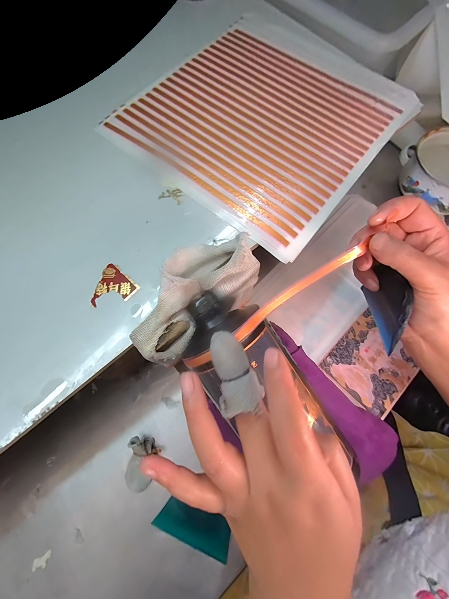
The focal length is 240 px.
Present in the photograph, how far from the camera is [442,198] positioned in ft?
1.207

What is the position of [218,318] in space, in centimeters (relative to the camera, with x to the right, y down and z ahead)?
(-0.5, 1.6, 20.6)

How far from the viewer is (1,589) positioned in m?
0.244

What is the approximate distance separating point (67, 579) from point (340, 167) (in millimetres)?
530

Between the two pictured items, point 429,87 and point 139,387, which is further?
point 429,87

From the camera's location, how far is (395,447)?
259mm

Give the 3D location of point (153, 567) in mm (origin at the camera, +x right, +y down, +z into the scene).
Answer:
(-73, 276, 245)

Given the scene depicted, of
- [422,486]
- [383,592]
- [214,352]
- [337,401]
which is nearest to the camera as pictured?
[214,352]

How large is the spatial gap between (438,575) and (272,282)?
0.306 meters

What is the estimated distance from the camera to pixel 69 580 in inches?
9.73

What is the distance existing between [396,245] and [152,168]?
0.814 ft

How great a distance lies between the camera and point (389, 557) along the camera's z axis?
0.204 metres

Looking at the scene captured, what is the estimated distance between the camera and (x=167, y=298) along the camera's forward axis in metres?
0.188

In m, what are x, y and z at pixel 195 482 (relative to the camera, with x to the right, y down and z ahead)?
(-0.019, 0.117, 0.152)

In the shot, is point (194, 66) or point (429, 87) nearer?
point (194, 66)

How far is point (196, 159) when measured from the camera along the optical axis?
0.866 ft

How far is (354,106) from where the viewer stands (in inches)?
11.73

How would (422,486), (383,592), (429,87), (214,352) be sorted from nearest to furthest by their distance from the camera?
(214,352) → (383,592) → (422,486) → (429,87)

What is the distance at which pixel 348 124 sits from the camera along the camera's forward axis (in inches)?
11.40

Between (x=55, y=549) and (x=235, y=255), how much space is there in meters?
0.366

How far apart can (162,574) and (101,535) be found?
0.076 m

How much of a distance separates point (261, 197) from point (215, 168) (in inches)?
2.41

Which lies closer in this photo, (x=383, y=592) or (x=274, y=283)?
(x=383, y=592)
